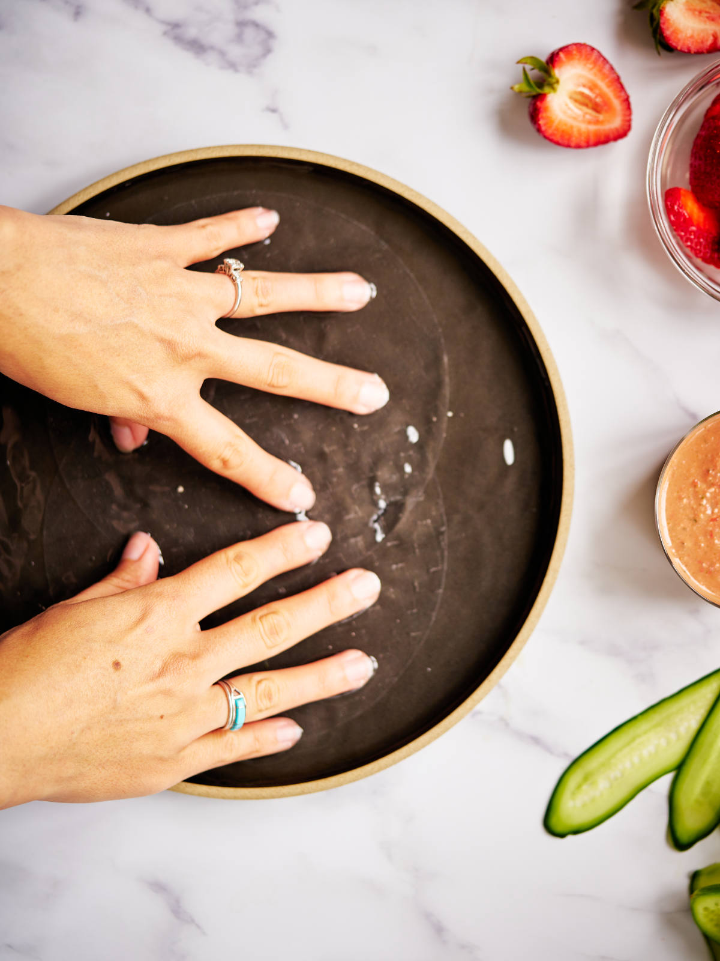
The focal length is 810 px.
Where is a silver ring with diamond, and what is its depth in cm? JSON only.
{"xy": [235, 278], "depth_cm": 32.9}
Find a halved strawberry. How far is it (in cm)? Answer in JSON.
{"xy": [576, 97], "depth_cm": 34.3}
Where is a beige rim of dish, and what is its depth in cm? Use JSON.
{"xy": [559, 403], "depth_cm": 33.0}
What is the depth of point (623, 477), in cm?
35.6
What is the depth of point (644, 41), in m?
0.350
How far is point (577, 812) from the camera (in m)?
0.364
